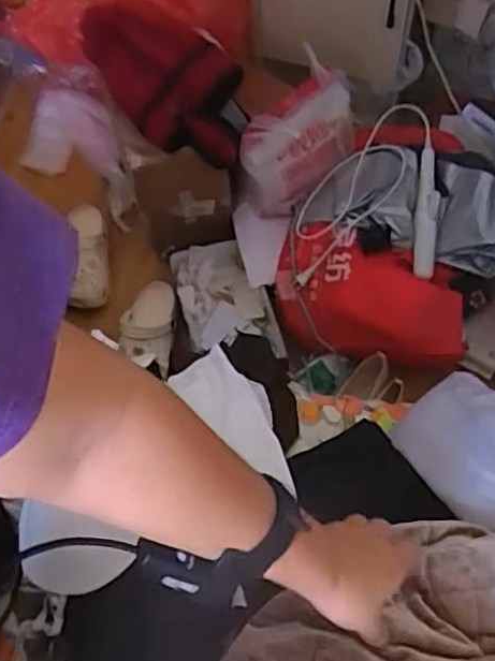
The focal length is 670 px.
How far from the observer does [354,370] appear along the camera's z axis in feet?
3.900

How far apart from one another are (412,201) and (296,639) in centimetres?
84.7

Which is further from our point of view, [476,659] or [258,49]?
[258,49]

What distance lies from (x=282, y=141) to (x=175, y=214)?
9.52 inches

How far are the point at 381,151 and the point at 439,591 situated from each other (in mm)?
895

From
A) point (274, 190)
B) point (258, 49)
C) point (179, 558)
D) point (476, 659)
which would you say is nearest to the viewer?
point (179, 558)

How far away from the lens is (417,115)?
4.163 feet

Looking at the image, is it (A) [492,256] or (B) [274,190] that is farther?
(B) [274,190]

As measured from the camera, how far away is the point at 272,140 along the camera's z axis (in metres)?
1.193

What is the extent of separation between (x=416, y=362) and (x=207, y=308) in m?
0.412

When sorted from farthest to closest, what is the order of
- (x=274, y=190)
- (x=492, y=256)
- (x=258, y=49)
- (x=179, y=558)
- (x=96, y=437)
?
(x=258, y=49)
(x=274, y=190)
(x=492, y=256)
(x=179, y=558)
(x=96, y=437)

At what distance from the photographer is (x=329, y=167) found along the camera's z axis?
1292mm

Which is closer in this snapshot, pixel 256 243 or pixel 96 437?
pixel 96 437

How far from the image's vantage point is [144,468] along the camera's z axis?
13.12 inches

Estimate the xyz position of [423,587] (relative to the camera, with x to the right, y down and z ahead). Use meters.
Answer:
(0.153, 0.223, 0.558)

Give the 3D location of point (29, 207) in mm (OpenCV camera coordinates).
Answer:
(-78, -44, 248)

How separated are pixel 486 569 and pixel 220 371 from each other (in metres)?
0.309

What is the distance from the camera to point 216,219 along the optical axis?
52.11 inches

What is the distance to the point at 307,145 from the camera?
4.061ft

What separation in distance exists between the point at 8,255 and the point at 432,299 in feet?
3.210

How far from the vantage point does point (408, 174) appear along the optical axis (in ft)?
3.938

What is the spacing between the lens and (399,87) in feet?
4.614

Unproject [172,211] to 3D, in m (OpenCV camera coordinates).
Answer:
(-0.139, -0.220, 1.278)
